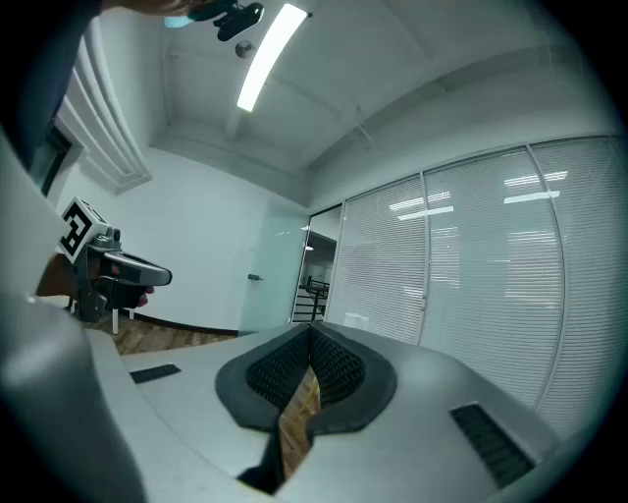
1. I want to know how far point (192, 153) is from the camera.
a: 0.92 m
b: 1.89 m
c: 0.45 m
b
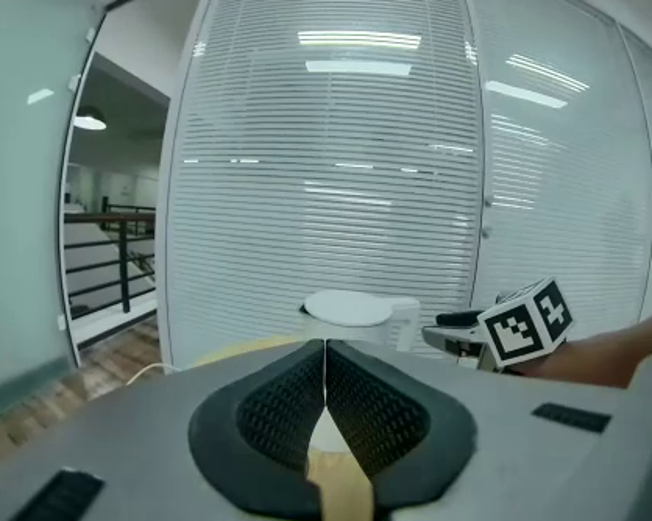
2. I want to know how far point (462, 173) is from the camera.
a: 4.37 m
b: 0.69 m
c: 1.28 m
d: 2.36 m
b
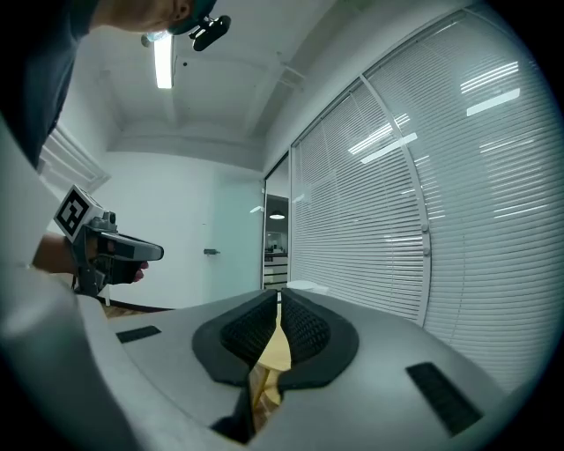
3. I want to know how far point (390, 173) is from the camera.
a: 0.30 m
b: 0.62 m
b
